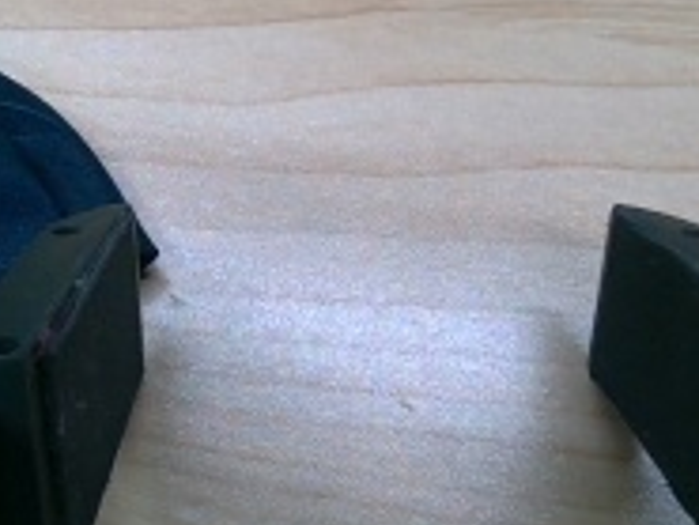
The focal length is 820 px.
Compute the depth of the point at (663, 247) in camera coordinates. Round it. Tell me briefly.

8 centimeters from the camera.

Compute the depth of the point at (530, 232) in camera coordinates. Round it. Tell me briefly.

12 centimeters from the camera.

Compute the depth of the point at (651, 511) in camera coordinates. Round it. Tell me briefly.

10 centimeters from the camera.

Compute the depth of the point at (126, 315) in camera coordinates. Round it. Tell me briefly.

9 centimeters from the camera.

Compute the depth of the point at (432, 9) in camera coordinates. Round it. Tell me briefly.

14 centimeters from the camera.

